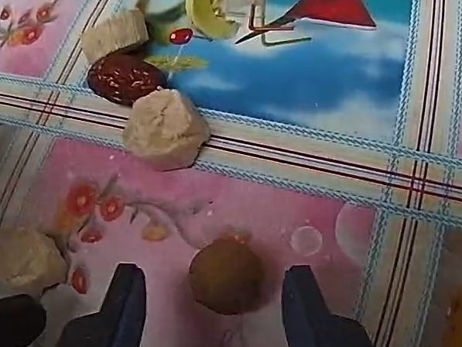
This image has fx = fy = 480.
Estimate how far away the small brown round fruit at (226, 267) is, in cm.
13.9
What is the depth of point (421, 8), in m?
0.167
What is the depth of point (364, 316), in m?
0.130
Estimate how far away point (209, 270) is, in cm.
13.0
